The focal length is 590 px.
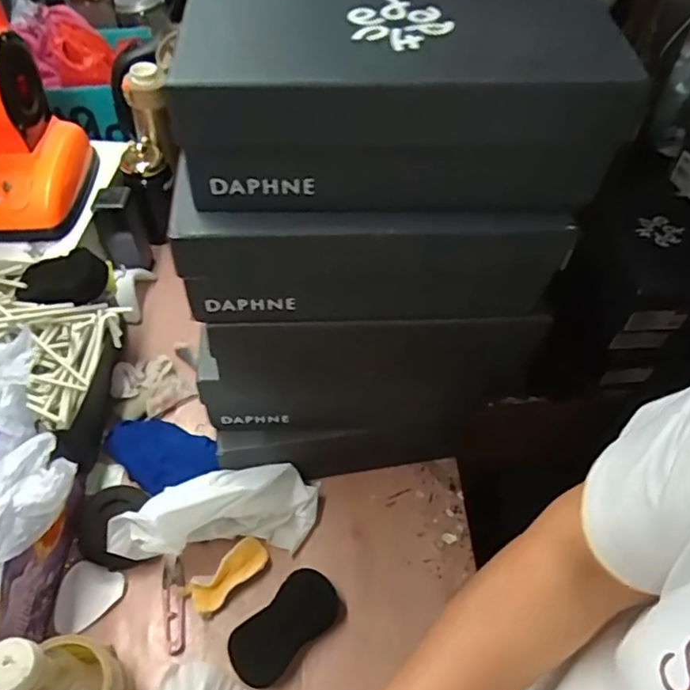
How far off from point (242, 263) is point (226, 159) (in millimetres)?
76

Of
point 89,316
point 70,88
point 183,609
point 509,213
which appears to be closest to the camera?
point 509,213

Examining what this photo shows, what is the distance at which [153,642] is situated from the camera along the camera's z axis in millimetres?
583

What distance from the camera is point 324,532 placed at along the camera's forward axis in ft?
2.166

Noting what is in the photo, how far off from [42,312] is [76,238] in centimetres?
14.9

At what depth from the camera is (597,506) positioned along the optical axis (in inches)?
13.95

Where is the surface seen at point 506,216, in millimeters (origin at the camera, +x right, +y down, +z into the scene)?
(119, -93, 457)

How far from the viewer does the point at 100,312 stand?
2.375 ft

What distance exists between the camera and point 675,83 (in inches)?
44.59

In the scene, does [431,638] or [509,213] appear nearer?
[431,638]

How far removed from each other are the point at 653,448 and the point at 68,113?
1041mm

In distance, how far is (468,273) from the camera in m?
0.476

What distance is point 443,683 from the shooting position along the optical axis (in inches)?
14.51

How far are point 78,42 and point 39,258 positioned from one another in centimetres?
43.1

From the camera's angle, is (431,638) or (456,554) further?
(456,554)

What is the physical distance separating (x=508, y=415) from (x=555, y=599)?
2.633ft

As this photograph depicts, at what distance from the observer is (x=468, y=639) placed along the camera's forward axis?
375mm

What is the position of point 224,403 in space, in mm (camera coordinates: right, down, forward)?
(-126, 63, 605)

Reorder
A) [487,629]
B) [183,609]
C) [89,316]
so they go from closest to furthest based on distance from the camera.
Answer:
[487,629]
[183,609]
[89,316]

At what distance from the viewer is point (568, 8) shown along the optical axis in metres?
0.524

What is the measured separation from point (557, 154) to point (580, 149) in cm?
1.5

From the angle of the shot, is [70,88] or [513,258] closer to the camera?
[513,258]

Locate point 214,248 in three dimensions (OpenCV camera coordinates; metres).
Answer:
(-0.096, -0.069, 0.436)
